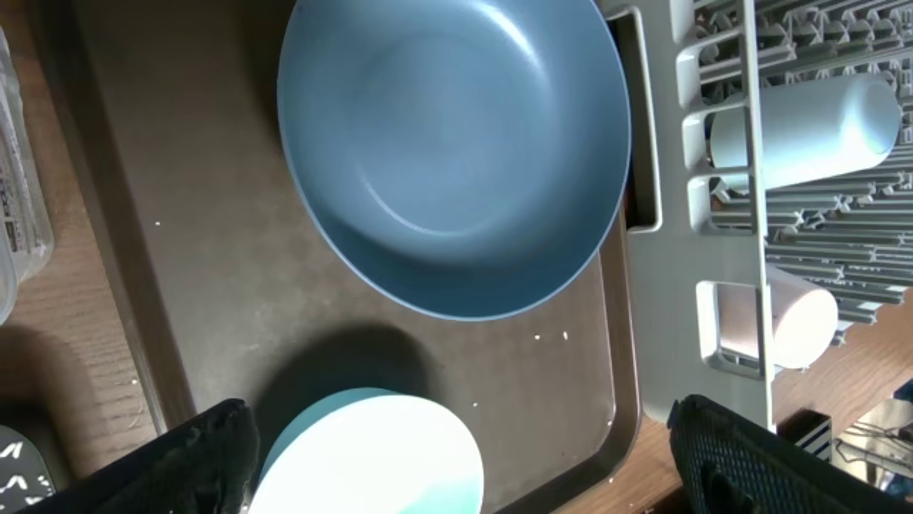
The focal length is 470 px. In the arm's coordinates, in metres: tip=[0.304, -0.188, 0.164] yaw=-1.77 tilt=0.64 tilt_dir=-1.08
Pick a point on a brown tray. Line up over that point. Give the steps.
Brown tray: at (258, 326)
Spot straight below the gripper: (296, 301)
Error right in the picture ≈ -0.018 m
Error up in the picture ≈ -0.012 m
Picture right, in the arm's axes = (cos(yaw), sin(yaw)) = (cos(-1.77), sin(-1.77)) = (-0.198, -0.980)
Picture up, in the arm's axes = (-sin(yaw), cos(yaw)) = (0.980, -0.198)
Move = error right × picture right + error up × picture up = -0.018 × (-0.198, -0.980) + (-0.012) × (0.980, -0.198) = (-0.008, 0.020) m
Target = tip + move = (0.304, -0.188) + (-0.008, 0.020) = (0.296, -0.168) m
Distance to move = √((-0.008)² + 0.020²) = 0.022 m
Lined up already (within 0.02 m)? 0.022 ≥ 0.02, so no
